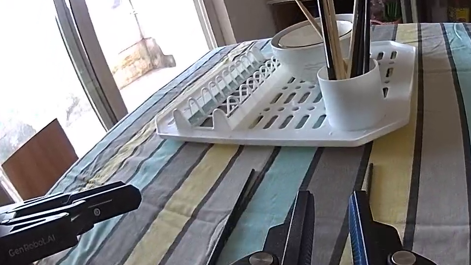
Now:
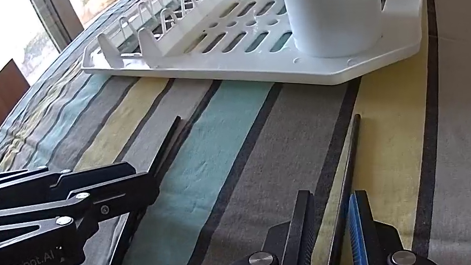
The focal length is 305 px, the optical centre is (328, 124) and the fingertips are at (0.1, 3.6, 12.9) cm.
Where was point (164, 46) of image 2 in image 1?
[232, 123]
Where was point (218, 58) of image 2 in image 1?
[276, 132]
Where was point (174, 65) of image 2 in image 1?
[242, 136]
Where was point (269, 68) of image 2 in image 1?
[313, 138]
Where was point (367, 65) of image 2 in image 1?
[375, 134]
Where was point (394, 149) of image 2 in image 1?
[394, 182]
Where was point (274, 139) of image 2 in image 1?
[321, 180]
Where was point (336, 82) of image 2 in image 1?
[357, 144]
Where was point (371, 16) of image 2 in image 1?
[377, 103]
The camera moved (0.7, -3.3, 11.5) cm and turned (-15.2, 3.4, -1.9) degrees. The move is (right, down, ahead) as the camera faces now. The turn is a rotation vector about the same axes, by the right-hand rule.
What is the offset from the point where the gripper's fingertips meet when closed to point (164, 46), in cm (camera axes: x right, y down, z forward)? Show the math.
Match in image 1: (232, 123)
Lens distortion: too large to triangulate
Depth by eye ≈ 24.8 cm
Right of the camera ≈ -15.3 cm
Down from the camera ≈ -7.2 cm
From the fingertips = (right, down, depth) - fingertips = (-15.3, -7.2, 24.8) - (0.1, 3.6, 12.9) = (-15.4, -10.8, 11.9) cm
Is that point where the fingertips would close? no
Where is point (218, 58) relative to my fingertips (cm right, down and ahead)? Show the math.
Match in image 1: (276, 132)
Lens distortion: too large to triangulate
Depth by eye ≈ 22.6 cm
Right of the camera ≈ -8.7 cm
Down from the camera ≈ -5.2 cm
From the fingertips = (right, down, depth) - fingertips = (-8.7, -5.2, 22.6) - (0.1, 3.6, 12.9) = (-8.8, -8.8, 9.7) cm
Is that point where the fingertips would close? no
